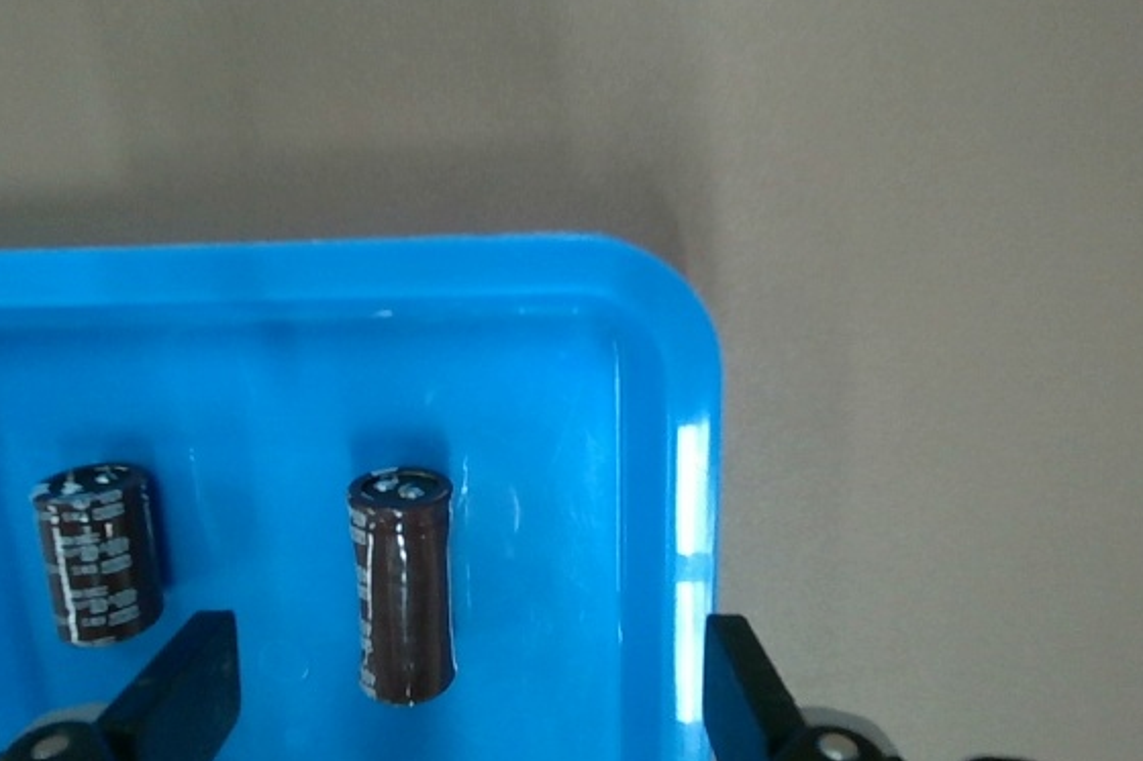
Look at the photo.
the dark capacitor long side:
6 centimetres
